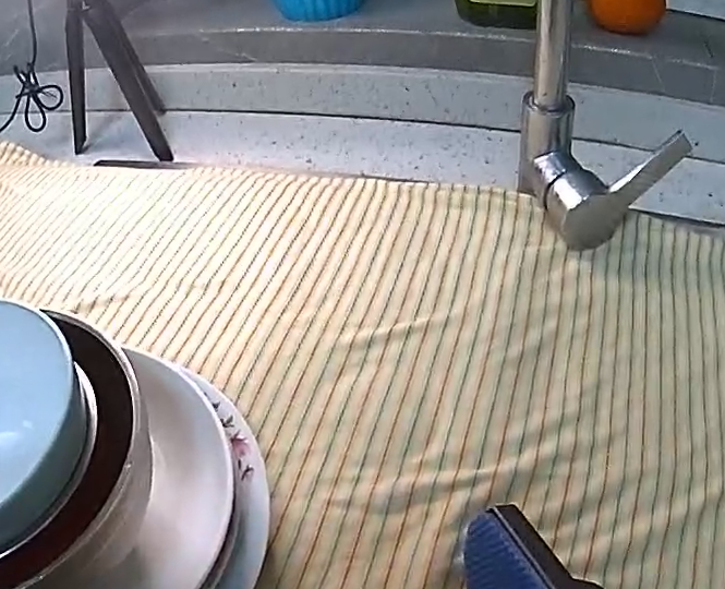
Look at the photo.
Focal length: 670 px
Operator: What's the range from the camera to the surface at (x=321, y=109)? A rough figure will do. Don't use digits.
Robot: Sixty-two centimetres
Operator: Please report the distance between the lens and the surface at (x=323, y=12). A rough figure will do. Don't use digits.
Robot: Fifty-eight centimetres
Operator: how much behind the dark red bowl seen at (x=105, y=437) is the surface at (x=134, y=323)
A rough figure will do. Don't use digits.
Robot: Eighteen centimetres
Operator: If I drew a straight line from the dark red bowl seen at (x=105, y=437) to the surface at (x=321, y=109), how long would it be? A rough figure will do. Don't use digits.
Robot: Forty-seven centimetres
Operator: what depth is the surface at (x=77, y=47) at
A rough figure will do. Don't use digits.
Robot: Fifty-four centimetres
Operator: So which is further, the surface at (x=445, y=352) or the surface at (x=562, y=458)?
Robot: The surface at (x=445, y=352)
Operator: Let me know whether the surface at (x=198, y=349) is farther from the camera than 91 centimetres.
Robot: No
